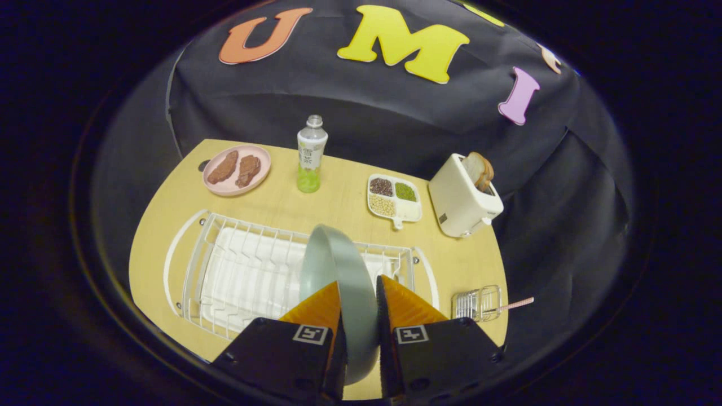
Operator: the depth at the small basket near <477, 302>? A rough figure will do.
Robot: That's 320 mm.
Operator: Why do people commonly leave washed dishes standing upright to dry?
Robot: Standing them upright lets water drain off and air circulate around them.
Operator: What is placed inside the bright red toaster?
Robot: The toaster is white rather than red, and it appears to hold bread.
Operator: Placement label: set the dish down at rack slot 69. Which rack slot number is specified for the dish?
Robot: Rack slot 69
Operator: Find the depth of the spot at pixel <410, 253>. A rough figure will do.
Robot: About 334 mm.
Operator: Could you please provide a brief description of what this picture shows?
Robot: A gripper holds a pale bowl-like dish over a white wire rack on a light wooden table, with a toaster, a bottle, a plate of brown food and a divided dish nearby, and colourful letters on dark fabric behind.
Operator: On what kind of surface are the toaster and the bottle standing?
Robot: A light wooden tabletop
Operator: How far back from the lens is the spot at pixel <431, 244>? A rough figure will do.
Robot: Depth: 470 mm.
